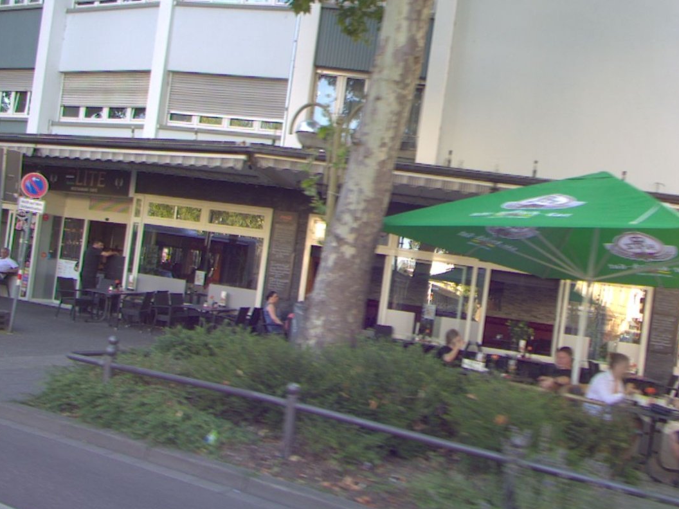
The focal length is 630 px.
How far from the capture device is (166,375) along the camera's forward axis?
6.56 metres

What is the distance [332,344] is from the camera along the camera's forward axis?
6956 mm

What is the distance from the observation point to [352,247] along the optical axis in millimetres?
7167

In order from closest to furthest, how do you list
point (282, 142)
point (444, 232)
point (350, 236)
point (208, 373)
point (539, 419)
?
1. point (539, 419)
2. point (208, 373)
3. point (350, 236)
4. point (444, 232)
5. point (282, 142)

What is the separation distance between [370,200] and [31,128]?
1298 centimetres

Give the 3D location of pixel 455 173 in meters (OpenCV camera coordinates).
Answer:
(1.95, -1.30, 10.55)

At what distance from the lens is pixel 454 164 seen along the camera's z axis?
1304 cm

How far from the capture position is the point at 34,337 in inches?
469

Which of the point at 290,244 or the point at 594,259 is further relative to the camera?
the point at 290,244

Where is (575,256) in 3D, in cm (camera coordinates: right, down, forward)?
(333, 2, 864)

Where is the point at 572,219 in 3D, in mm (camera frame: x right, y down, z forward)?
(2204, -324, 5829)

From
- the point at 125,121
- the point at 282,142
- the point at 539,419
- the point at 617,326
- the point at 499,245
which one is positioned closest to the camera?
the point at 539,419

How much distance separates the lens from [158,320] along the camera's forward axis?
13812 mm

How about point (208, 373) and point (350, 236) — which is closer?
point (208, 373)

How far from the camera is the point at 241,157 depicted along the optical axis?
11.5 metres

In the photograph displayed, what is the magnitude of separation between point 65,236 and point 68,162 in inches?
108

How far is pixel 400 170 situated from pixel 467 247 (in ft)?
8.16

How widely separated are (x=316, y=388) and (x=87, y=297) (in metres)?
11.5

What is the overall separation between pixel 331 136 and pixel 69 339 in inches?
283

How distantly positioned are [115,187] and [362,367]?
1178 centimetres

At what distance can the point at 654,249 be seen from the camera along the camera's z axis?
808cm

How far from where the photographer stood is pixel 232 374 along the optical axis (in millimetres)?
5905
